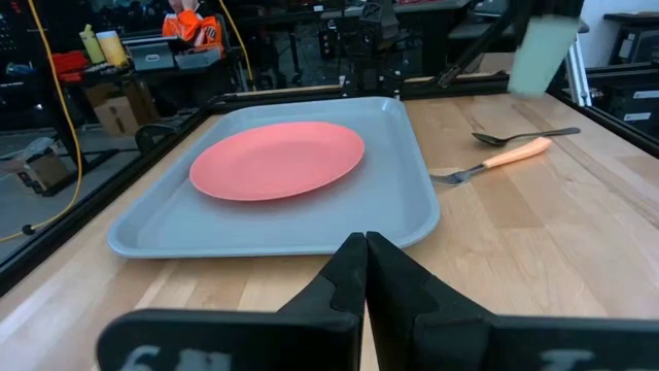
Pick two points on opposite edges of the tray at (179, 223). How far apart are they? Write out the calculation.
Actual span ≈ 35.0 cm
Edges: (145, 192), (426, 168)
Apparent span = √((426 - 145)² + (192 - 168)²) = 282 px
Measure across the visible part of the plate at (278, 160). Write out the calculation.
Actual span ≈ 24.0 cm
Edges: (189, 175), (364, 146)
Apparent span = √((364 - 189)² + (175 - 146)²) = 177 px
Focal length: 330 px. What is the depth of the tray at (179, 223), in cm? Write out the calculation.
Depth = focal length · actual span / apparent span = 330 · 35.0 / 282 = 41.0 cm
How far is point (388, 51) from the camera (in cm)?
67.5
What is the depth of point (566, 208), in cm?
34.8
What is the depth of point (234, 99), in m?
0.789
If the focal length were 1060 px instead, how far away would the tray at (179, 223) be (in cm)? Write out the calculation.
Depth = focal length · actual span / apparent span = 1060 · 35.0 / 282 = 131.6 cm
